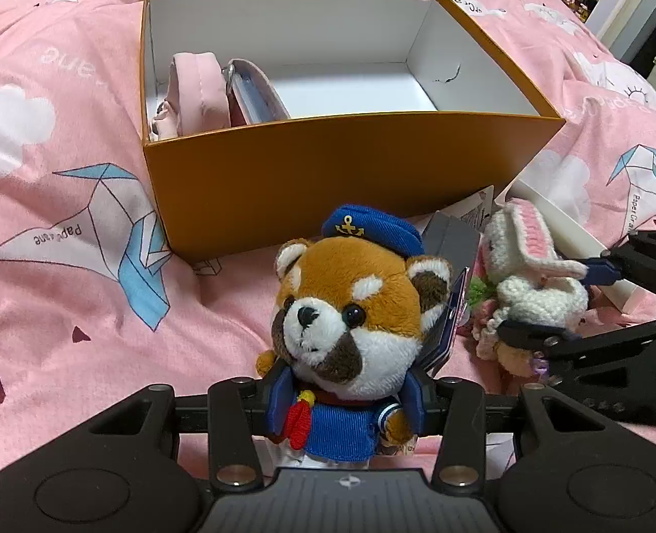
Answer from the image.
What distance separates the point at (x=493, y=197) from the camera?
That's 0.324 meters.
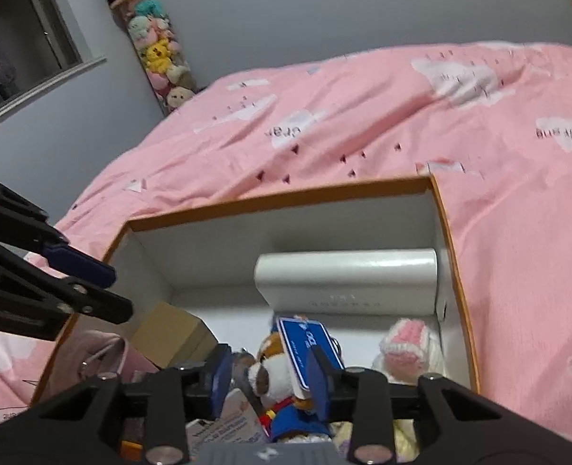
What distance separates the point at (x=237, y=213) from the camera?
That's 0.315 meters.
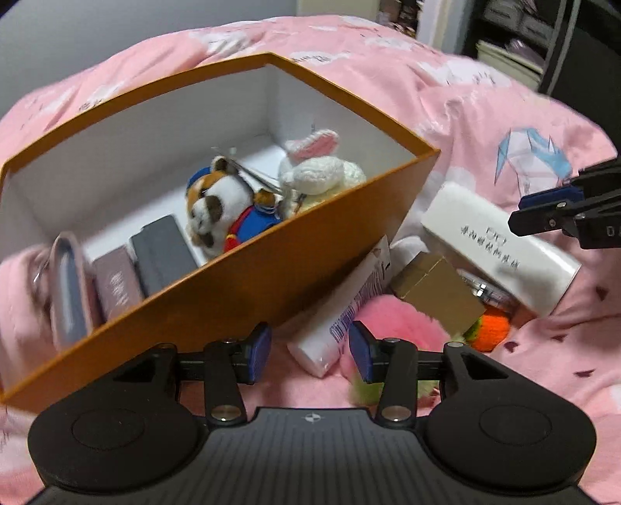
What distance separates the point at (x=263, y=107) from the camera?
That's 0.307 meters.
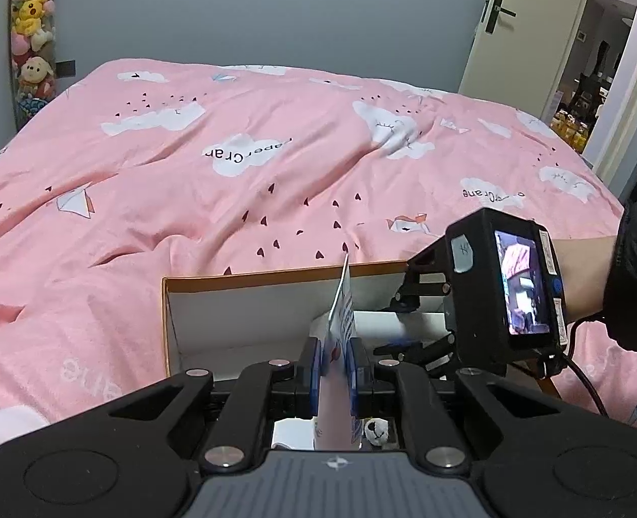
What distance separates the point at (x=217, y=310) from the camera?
That's 0.314 meters.
